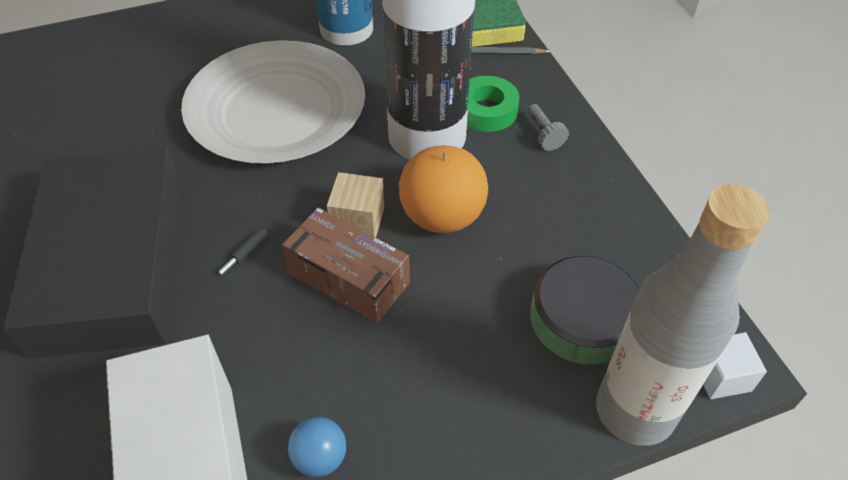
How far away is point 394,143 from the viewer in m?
0.726

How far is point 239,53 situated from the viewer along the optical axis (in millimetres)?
791

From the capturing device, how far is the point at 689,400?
1.650ft

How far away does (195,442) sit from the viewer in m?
0.464

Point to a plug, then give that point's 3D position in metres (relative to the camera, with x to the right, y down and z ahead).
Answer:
(245, 249), at (-0.152, 0.008, 0.646)

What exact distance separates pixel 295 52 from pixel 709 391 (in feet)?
1.703

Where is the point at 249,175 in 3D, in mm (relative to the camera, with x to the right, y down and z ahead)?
(-163, -60, 711)

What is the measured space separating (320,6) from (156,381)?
0.468 m

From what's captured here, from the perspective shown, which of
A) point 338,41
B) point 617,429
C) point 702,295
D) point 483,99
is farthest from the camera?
point 338,41

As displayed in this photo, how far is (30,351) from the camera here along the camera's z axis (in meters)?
0.582

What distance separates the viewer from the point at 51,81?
79.2 cm

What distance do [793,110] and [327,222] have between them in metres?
1.918

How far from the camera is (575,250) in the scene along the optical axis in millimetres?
659

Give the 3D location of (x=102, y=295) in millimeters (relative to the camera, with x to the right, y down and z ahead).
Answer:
(-242, 42, 573)

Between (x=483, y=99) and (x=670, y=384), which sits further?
(x=483, y=99)

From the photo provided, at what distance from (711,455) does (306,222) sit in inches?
47.25

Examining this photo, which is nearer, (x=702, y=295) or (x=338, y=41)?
(x=702, y=295)

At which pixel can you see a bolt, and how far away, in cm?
(548,130), 71.3 cm

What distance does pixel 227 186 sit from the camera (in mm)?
703
